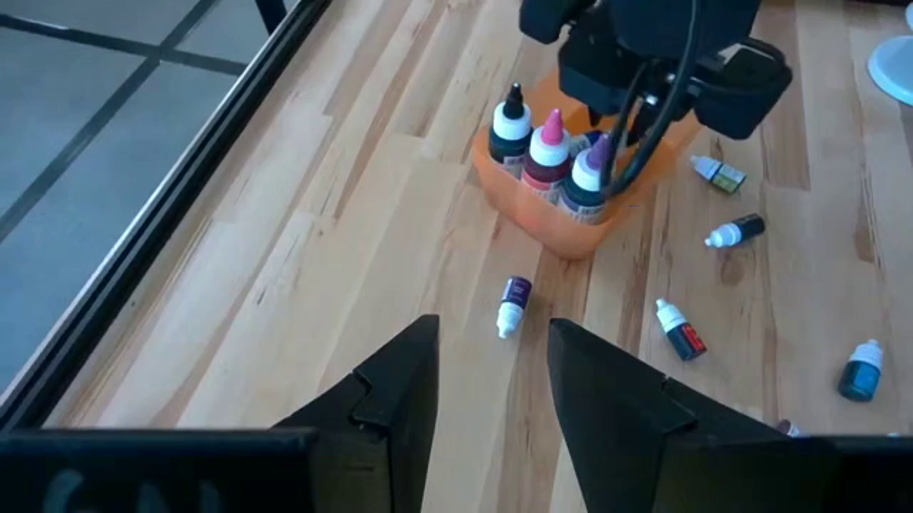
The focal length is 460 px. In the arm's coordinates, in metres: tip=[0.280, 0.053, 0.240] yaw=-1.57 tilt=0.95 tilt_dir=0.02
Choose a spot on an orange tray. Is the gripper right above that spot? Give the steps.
Orange tray: at (568, 237)
Spot straight below the gripper: (487, 492)
Gap right in the picture ≈ 0.066 m
Gap up in the picture ≈ 0.165 m
Picture right, in the arm's axes = (cos(yaw), sin(yaw)) = (cos(-1.57), sin(-1.57)) = (0.001, -1.000)
Picture up, in the arm's axes = (-sin(yaw), cos(yaw)) = (1.000, 0.001)
Move = gap right × picture right + gap up × picture up = 0.066 × (0.001, -1.000) + 0.165 × (1.000, 0.001) = (0.165, -0.066) m
Target = tip + move = (0.280, 0.053) + (0.165, -0.066) = (0.445, -0.013) m
Distance to move = √(0.165² + (-0.066)²) = 0.178 m
Lined up (within 0.02 m)? 0.178 ≥ 0.02, so no
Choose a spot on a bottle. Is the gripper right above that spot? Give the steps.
Bottle: at (743, 228)
Spot straight below the gripper: (487, 492)
Gap right in the picture ≈ 0.218 m
Gap up in the picture ≈ 0.189 m
Picture right, in the arm's axes = (cos(yaw), sin(yaw)) = (cos(-1.57), sin(-1.57)) = (0.001, -1.000)
Picture up, in the arm's axes = (-sin(yaw), cos(yaw)) = (1.000, 0.001)
Move = gap right × picture right + gap up × picture up = 0.218 × (0.001, -1.000) + 0.189 × (1.000, 0.001) = (0.189, -0.218) m
Target = tip + move = (0.280, 0.053) + (0.189, -0.218) = (0.469, -0.165) m
Distance to move = √(0.189² + (-0.218)²) = 0.289 m
Lined up (within 0.02 m)? 0.289 ≥ 0.02, so no
